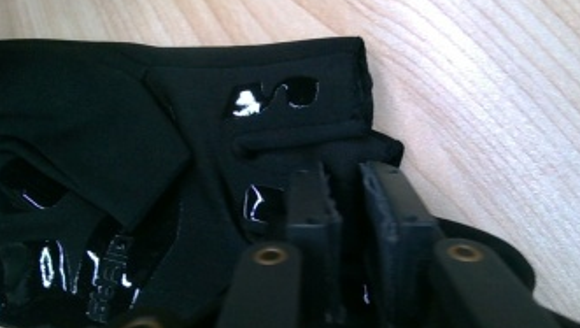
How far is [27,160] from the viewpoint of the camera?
0.121 metres

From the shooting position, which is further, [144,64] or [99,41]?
[99,41]

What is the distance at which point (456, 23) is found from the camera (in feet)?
0.390

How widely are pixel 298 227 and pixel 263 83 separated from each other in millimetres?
49

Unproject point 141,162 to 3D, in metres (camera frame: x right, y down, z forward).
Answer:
(-0.043, 0.000, 0.112)

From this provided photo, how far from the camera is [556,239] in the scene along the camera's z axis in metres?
0.099

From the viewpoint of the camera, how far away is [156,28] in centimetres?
15.0

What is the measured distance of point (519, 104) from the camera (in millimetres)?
109

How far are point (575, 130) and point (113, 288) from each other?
0.135 metres

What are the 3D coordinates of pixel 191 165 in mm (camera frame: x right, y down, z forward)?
(-27, 1, 109)

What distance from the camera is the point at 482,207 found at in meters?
0.105

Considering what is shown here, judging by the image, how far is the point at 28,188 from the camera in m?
0.119

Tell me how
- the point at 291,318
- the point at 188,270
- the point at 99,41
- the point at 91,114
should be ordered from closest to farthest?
the point at 291,318, the point at 188,270, the point at 91,114, the point at 99,41

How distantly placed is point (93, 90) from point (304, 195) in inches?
3.27

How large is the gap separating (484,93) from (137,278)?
0.112m

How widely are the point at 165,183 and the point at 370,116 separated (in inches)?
2.34

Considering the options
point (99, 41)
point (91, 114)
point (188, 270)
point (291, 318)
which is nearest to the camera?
point (291, 318)

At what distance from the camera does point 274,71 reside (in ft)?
0.350

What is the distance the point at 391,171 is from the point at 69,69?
11.0 centimetres

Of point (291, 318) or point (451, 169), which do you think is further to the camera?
point (451, 169)

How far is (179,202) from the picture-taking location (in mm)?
107

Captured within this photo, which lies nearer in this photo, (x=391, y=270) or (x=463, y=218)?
(x=391, y=270)

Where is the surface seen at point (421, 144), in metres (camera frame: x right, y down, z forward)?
(0.040, -0.006, 0.114)
